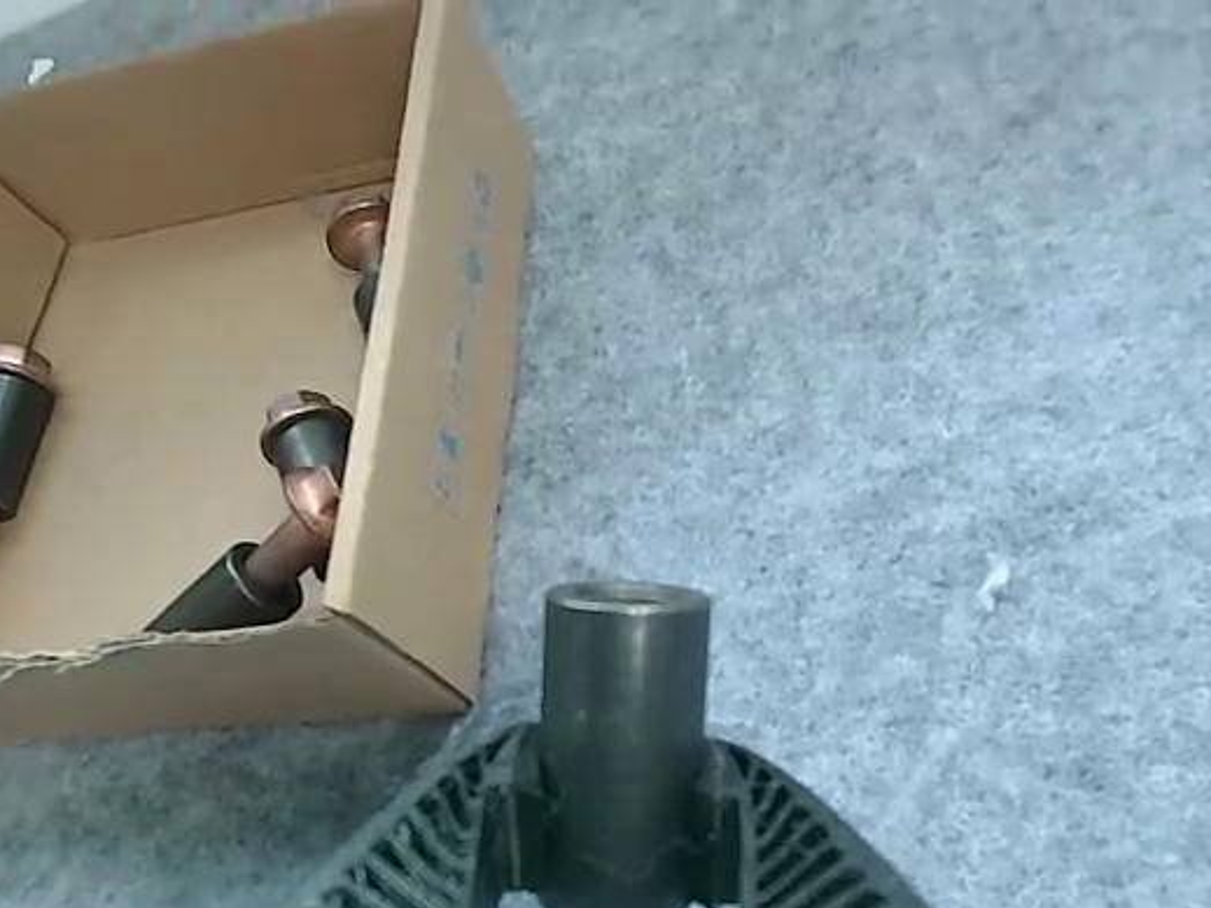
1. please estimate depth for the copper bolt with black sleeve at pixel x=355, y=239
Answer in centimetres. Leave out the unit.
25.4
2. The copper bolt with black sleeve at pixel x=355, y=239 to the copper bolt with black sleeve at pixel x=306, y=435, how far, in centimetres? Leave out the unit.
5.7
